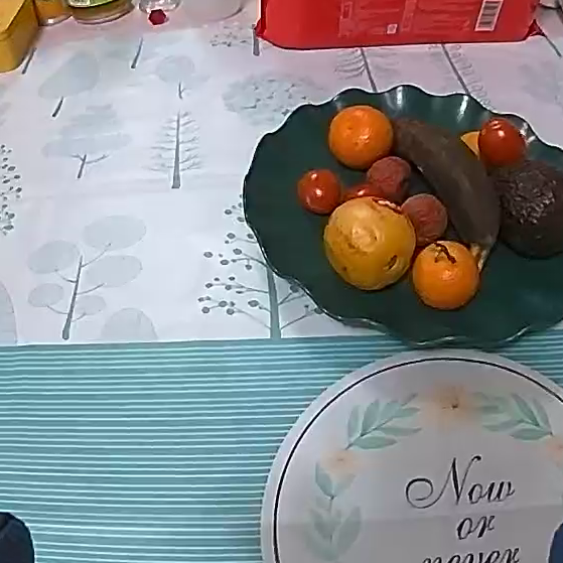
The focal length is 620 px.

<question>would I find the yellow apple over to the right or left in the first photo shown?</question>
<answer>Right</answer>
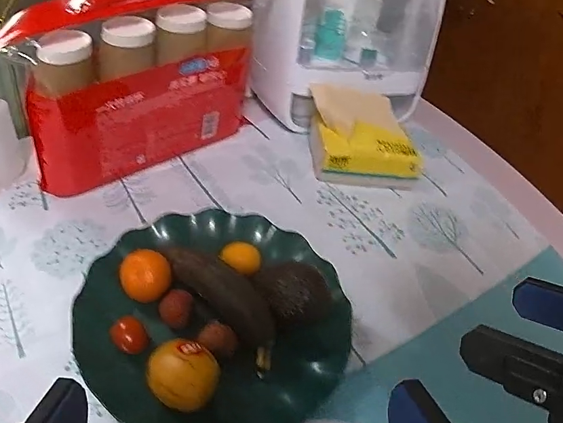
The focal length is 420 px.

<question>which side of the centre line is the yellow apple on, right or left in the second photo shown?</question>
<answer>Left</answer>
